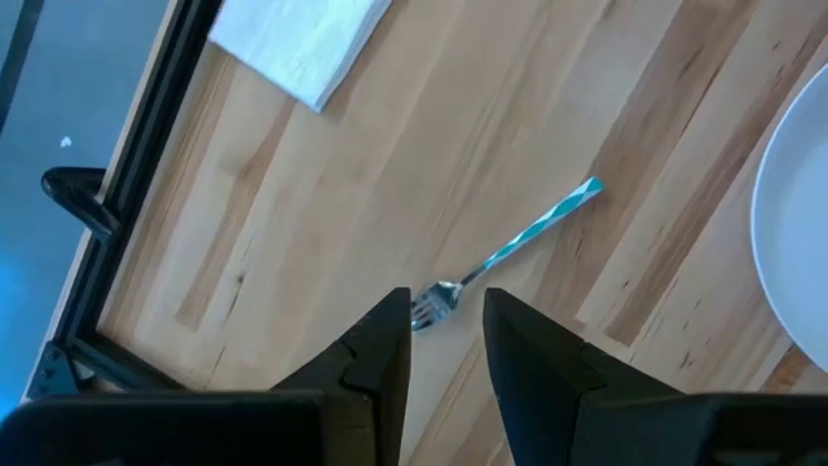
For alignment with the plate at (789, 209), what lateral step should the arm take, in centimetres? Round it.

right: 24 cm

If the end effector travels 40 cm straight along where it's pointed, does it stop short of the teal-patterned fork?

nope

How much does the wrist need to advance for the fingertips to be even with the plate, in centimetres? Round it.

around 17 cm

